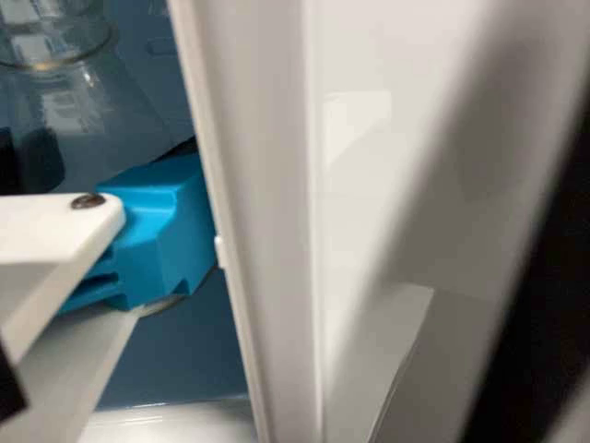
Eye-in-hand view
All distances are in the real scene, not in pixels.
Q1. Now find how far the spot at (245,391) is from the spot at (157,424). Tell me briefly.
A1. About 4.9 cm, straight-line.

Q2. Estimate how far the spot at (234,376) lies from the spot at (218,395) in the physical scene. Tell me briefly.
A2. ~1.4 cm

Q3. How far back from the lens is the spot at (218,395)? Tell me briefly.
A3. 22.8 cm from the camera.

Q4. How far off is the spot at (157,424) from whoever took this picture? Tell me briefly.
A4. Roughly 21.9 cm from the viewpoint.

